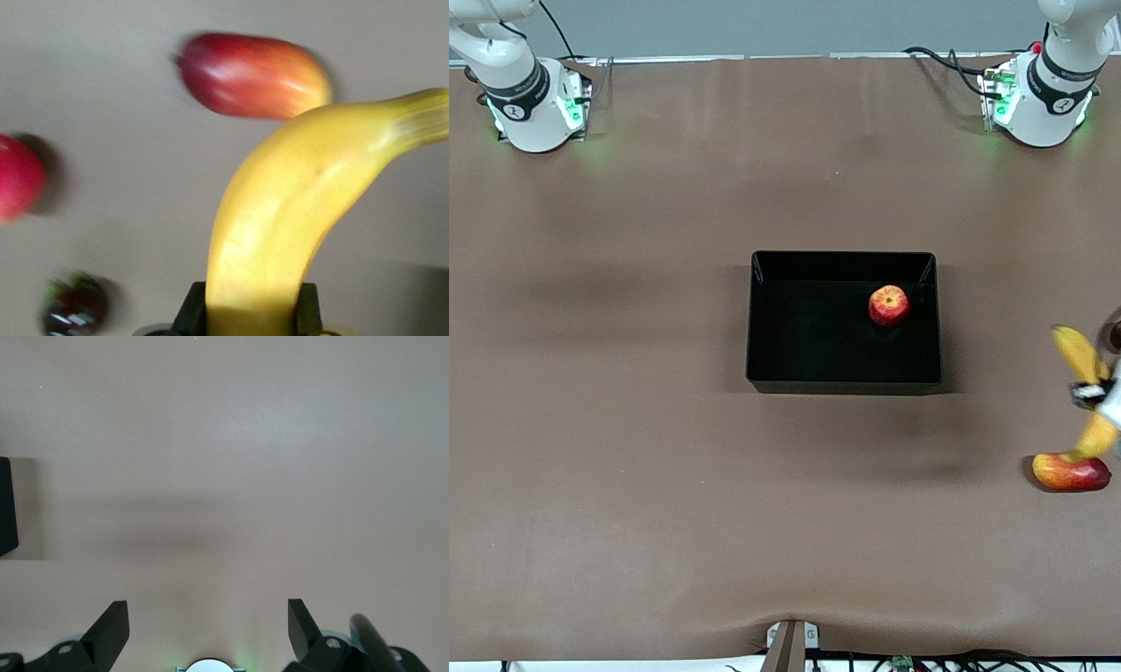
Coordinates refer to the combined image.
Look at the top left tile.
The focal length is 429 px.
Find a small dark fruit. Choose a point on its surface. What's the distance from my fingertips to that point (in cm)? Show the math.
Where the fingertips would meet: pixel (252, 321), depth ≈ 16.4 cm
Small dark fruit: pixel (74, 306), depth ≈ 38.2 cm
Forward = object depth − fingertip depth = 38.2 − 16.4 = 21.8 cm
Right of the fingertips ≈ -17.4 cm
Down from the fingertips ≈ 7.0 cm
Straight-line distance = √(forward² + right² + down²) = √(21.8² + (-17.4)² + 7.0²) = 28.8 cm
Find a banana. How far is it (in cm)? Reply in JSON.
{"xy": [298, 199], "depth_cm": 12.8}
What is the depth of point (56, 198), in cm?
41.0
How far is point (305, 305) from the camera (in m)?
0.142
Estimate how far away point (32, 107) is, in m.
0.395
